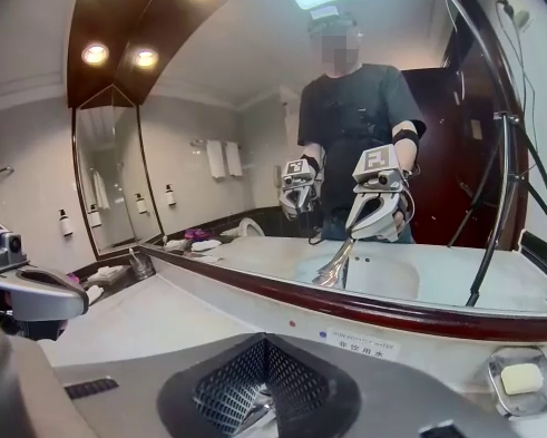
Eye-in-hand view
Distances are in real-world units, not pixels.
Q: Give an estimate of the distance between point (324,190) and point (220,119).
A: 155.7 cm
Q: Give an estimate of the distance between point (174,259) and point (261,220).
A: 150.6 cm
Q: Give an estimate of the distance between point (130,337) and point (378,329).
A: 53.0 cm
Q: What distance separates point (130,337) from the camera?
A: 27.7 cm
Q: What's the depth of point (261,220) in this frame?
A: 196.0 cm
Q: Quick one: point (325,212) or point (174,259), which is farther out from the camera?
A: point (325,212)
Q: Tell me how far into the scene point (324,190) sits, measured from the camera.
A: 75.2 cm
